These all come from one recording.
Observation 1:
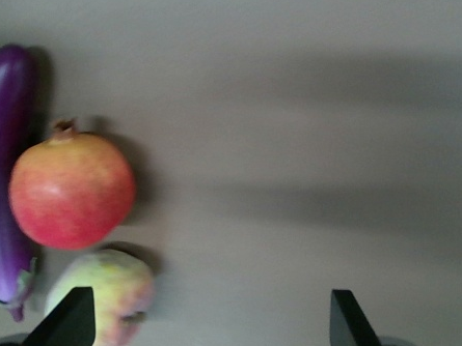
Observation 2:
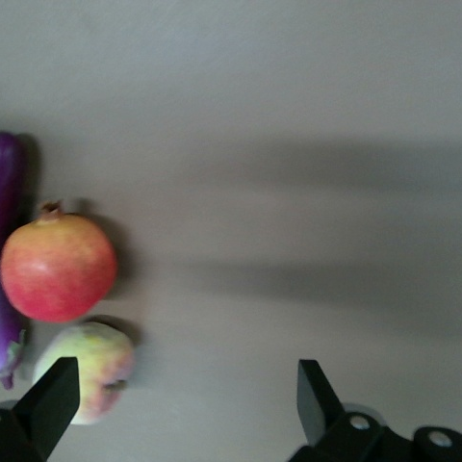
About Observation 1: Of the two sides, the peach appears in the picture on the left.
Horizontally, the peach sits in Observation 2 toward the left.
